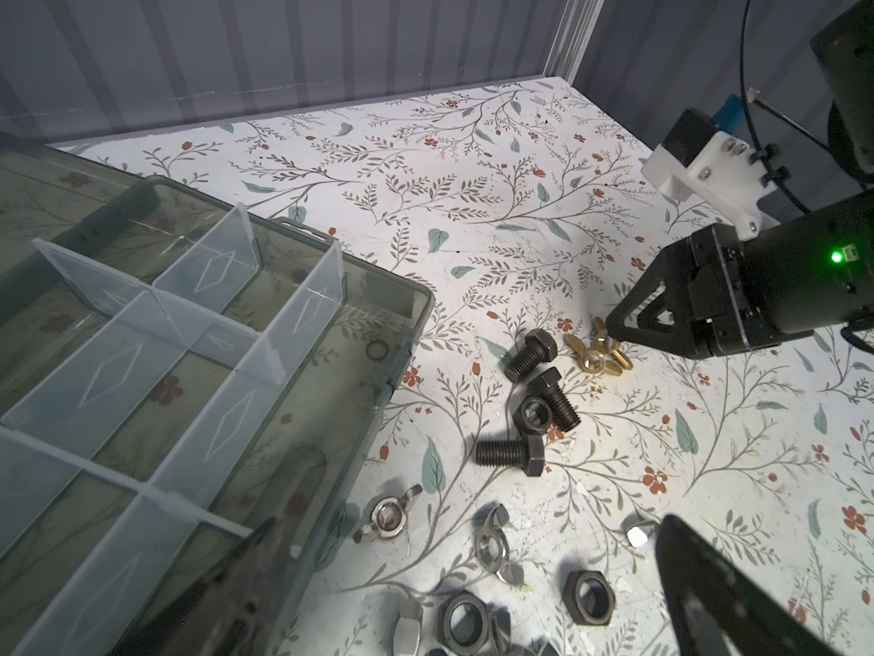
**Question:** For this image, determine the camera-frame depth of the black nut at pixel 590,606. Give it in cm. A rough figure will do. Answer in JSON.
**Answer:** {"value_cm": 20}

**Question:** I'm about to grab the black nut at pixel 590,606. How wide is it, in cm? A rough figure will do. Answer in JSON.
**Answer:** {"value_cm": 3}

